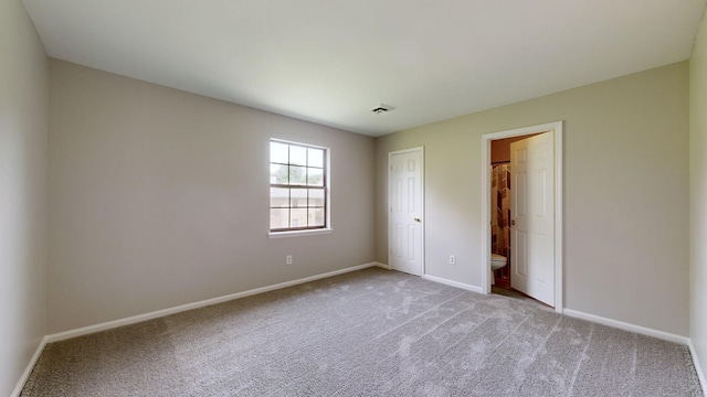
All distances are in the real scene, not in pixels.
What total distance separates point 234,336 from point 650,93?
13.7ft

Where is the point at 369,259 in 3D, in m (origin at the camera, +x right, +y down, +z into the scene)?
(0.28, 1.08, 4.99)

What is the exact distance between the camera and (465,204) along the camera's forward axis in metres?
3.78

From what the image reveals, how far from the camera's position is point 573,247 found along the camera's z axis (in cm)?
288

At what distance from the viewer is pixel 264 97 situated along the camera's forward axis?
3.17m

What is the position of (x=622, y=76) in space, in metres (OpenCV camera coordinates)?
(2.46, -1.12, 2.60)

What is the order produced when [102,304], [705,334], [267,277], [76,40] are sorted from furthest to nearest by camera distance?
[267,277] > [102,304] > [76,40] > [705,334]

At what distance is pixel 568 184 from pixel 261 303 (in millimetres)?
3520

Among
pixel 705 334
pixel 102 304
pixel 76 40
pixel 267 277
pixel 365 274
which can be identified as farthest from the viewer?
pixel 365 274

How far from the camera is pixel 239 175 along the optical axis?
3.42 m

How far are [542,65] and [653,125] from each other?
1106 millimetres

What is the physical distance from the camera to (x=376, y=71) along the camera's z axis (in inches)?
99.6

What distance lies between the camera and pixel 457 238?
3.89 meters

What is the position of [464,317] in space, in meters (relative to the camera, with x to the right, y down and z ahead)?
(1.11, 1.19, 2.85)

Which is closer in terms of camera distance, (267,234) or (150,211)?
(150,211)

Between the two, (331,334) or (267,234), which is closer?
(331,334)

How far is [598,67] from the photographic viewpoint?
2.45m

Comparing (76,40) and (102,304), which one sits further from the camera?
(102,304)

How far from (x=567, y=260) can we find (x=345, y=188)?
2.99 m

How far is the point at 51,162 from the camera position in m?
2.35

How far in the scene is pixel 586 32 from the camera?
6.38ft

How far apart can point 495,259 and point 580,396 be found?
2346mm

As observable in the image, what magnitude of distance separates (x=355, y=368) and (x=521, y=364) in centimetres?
120
